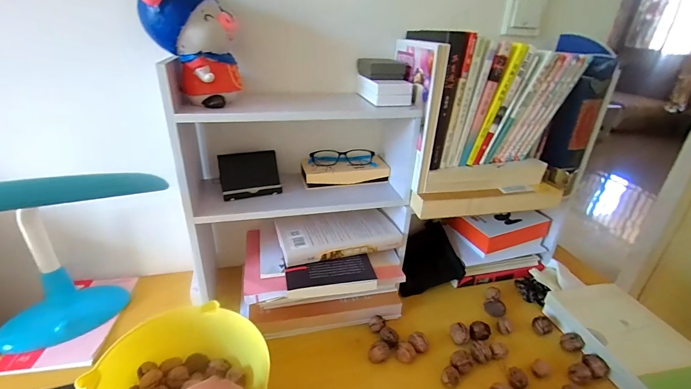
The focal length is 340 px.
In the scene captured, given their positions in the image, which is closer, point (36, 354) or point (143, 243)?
point (36, 354)

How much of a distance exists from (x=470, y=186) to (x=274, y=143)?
396 millimetres

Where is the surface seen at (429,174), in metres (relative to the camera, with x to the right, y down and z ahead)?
(0.144, -0.035, 0.583)

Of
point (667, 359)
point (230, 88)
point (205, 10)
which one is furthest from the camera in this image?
point (667, 359)

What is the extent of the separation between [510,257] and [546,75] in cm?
43.7

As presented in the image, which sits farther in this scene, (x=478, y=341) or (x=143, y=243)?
(x=143, y=243)

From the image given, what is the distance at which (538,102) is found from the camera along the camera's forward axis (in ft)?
1.972

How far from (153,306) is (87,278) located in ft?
0.517

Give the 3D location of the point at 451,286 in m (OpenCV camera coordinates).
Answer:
(0.233, 0.203, 0.748)

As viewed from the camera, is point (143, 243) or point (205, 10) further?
point (143, 243)

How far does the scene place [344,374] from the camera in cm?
56.9

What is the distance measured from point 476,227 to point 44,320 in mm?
829

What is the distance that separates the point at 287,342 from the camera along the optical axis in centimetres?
65.7

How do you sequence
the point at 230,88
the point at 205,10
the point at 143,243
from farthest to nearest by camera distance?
the point at 143,243 → the point at 230,88 → the point at 205,10

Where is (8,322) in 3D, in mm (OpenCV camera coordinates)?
(-570, 216, 573)

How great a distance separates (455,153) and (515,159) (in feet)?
0.455

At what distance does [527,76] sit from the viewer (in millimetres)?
571

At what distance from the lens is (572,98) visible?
1.985 feet

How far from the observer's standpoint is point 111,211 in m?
0.678

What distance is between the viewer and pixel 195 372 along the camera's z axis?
20.01 inches

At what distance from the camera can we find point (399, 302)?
2.137 ft

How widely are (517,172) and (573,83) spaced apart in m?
0.178

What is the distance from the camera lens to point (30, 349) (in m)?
0.570
